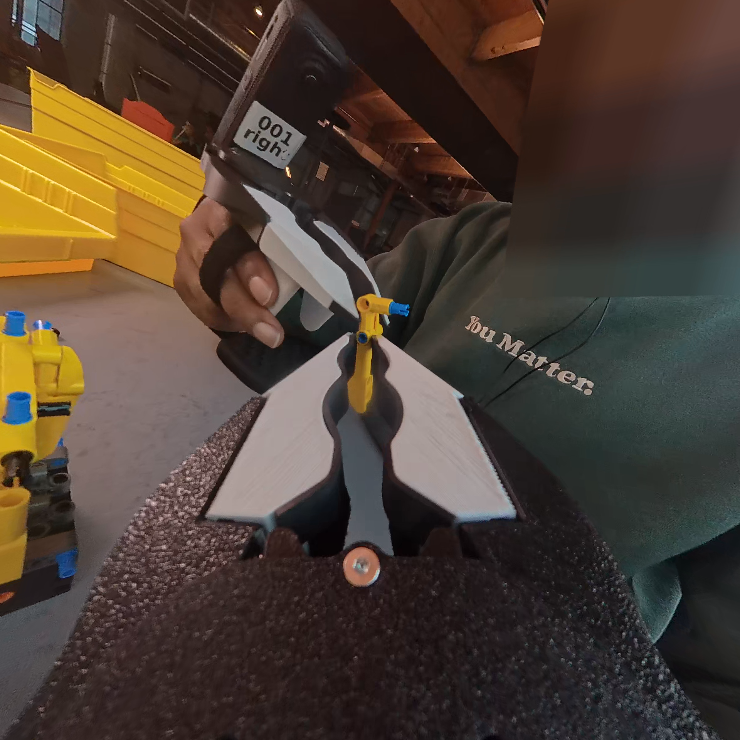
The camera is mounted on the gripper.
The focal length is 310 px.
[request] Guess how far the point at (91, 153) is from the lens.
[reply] Estimated at 0.491 meters.
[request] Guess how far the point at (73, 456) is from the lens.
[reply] Estimated at 0.184 meters.
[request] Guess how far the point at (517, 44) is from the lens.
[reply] Estimated at 2.945 meters.
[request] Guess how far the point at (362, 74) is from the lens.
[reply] Estimated at 4.331 meters.
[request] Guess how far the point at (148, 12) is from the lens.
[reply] Estimated at 3.699 meters.
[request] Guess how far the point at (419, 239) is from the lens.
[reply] Estimated at 0.398 meters.
